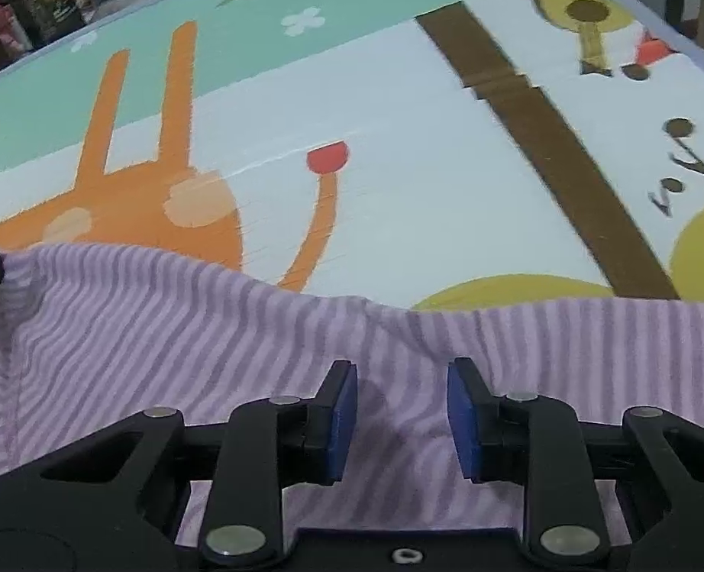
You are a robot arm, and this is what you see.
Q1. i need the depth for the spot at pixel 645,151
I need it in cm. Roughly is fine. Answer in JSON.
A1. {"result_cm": 22}

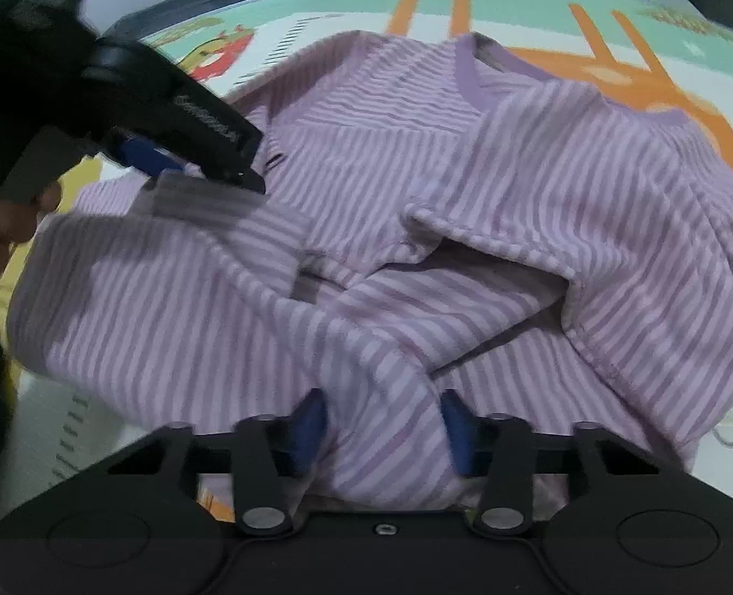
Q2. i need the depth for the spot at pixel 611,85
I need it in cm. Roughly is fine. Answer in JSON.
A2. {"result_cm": 27}

